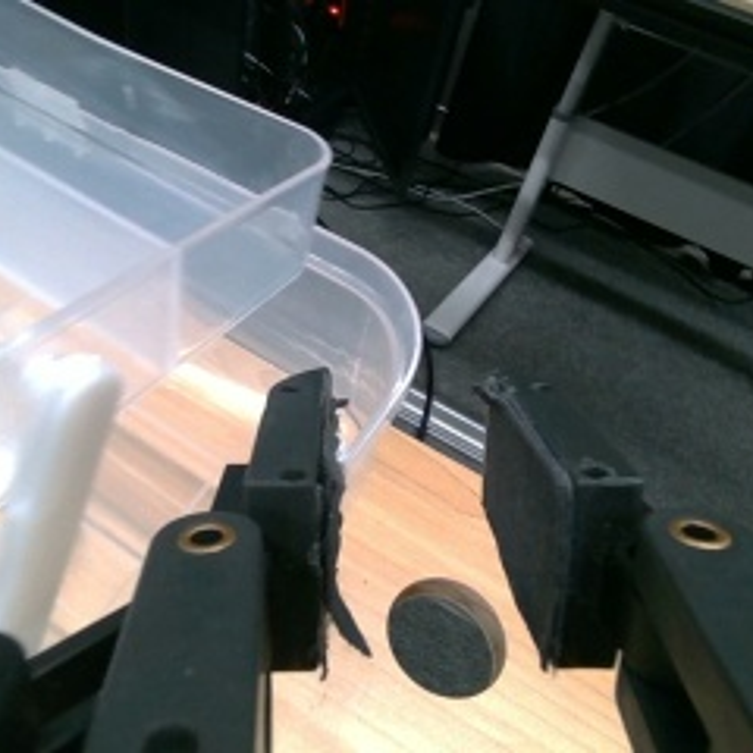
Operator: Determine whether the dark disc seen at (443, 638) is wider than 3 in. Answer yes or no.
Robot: No
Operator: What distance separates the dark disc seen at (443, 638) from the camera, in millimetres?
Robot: 276 mm
